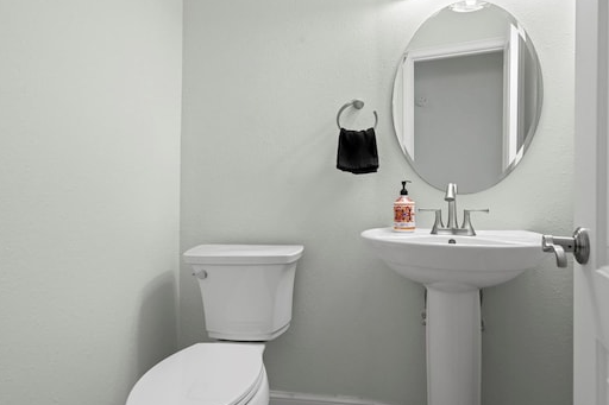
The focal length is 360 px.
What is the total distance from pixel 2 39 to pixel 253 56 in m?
0.89

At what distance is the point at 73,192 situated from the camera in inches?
48.9

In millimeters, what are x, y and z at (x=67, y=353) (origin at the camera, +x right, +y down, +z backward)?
(-750, 481, -1220)

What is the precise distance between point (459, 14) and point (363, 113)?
1.73ft

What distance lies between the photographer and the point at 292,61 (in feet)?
5.28

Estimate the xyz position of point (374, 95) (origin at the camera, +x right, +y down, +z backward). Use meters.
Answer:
(0.30, -0.46, -1.50)

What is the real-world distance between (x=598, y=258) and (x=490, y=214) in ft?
2.69

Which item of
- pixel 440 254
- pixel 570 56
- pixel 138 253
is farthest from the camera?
pixel 138 253

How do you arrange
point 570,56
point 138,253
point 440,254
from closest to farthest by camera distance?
point 440,254 < point 570,56 < point 138,253

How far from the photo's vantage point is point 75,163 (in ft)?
4.09

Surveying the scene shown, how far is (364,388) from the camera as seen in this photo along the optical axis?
59.9 inches

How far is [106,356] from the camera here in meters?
1.36

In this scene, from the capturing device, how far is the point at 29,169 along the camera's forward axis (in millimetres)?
1117

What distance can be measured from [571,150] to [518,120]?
0.68ft

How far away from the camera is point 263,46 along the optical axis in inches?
65.2

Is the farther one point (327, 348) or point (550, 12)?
point (327, 348)

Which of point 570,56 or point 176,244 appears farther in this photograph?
point 176,244

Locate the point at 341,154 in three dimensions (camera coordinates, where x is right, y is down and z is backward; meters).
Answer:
(0.16, -0.19, -1.44)

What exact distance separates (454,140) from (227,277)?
41.3 inches

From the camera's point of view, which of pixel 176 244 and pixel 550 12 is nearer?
pixel 550 12

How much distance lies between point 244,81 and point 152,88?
389 millimetres

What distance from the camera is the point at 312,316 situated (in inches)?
62.7

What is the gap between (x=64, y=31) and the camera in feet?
3.94
